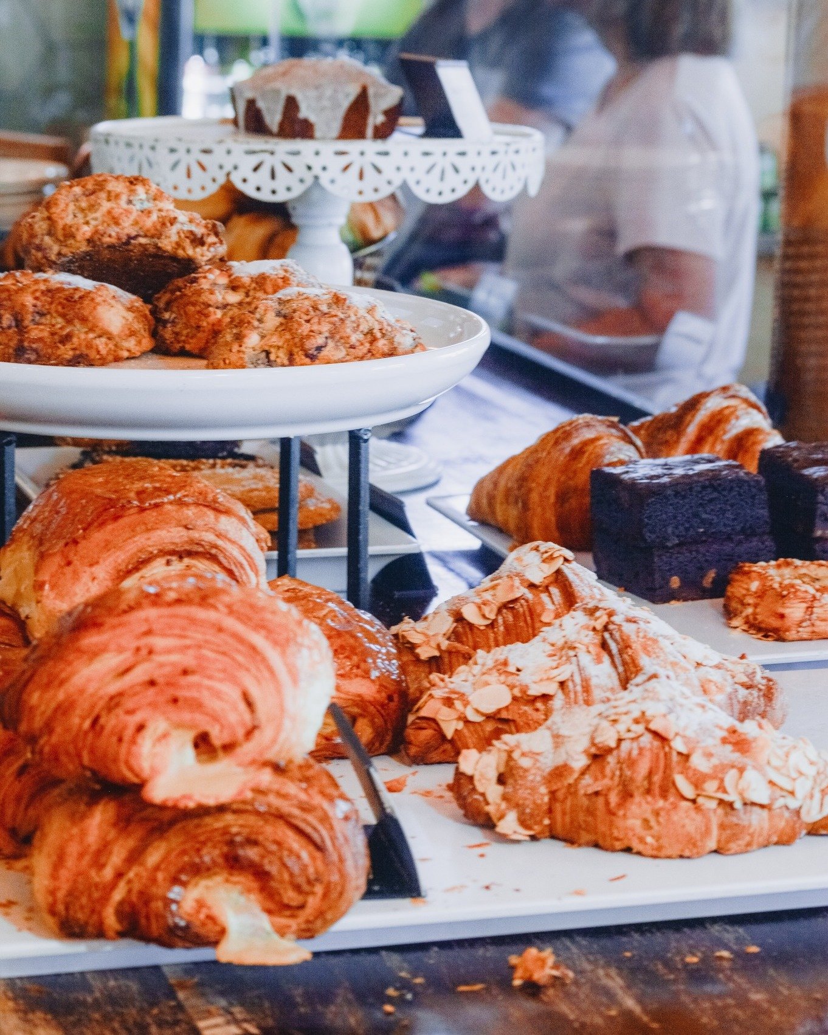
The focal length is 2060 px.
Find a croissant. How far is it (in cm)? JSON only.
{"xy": [576, 679], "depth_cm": 90.3}
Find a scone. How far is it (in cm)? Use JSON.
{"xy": [310, 331], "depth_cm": 95.0}
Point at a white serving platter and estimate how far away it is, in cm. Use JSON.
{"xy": [307, 560], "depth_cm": 122.9}
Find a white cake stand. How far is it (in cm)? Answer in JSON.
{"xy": [317, 173], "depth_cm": 137.8}
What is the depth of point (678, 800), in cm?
84.4
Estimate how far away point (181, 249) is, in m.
1.036
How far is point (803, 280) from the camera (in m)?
1.630
